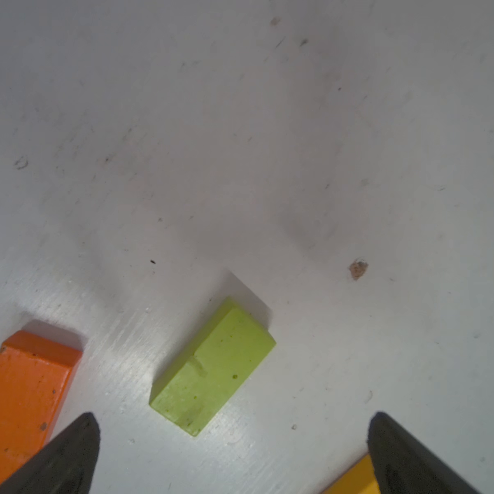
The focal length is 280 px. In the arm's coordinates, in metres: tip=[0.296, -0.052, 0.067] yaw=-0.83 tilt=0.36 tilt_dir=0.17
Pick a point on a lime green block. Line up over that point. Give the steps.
Lime green block: pixel (231, 345)
Going straight down, the gripper lands at: (202, 360)
Offset right in the picture ≈ 0.015 m
Offset up in the picture ≈ 0.006 m
Picture right, in the arm's axes = (cos(yaw), sin(yaw)) = (cos(-0.83), sin(-0.83)) = (0.675, -0.738)
Picture up, in the arm's axes = (-sin(yaw), cos(yaw)) = (0.738, 0.675)
Move = offset right × picture right + offset up × picture up = 0.015 × (0.675, -0.738) + 0.006 × (0.738, 0.675) = (0.015, -0.007) m
Target = tip + move = (0.296, -0.052) + (0.015, -0.007) = (0.311, -0.059) m
Distance to move = √(0.015² + (-0.007)²) = 0.017 m
Lined up already (within 0.02 m)? 0.017 < 0.02, so yes
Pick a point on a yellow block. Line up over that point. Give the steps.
Yellow block: pixel (357, 477)
Going straight down, the gripper lands at: (202, 360)
Offset right in the picture ≈ 0.094 m
Offset up in the picture ≈ -0.083 m
Picture right, in the arm's axes = (cos(yaw), sin(yaw)) = (cos(-0.83), sin(-0.83)) = (0.675, -0.738)
Picture up, in the arm's axes = (-sin(yaw), cos(yaw)) = (0.738, 0.675)
Move = offset right × picture right + offset up × picture up = 0.094 × (0.675, -0.738) + (-0.083) × (0.738, 0.675) = (0.002, -0.125) m
Target = tip + move = (0.296, -0.052) + (0.002, -0.125) = (0.298, -0.177) m
Distance to move = √(0.002² + (-0.125)²) = 0.125 m
Lined up already (within 0.02 m)? 0.125 ≥ 0.02, so no
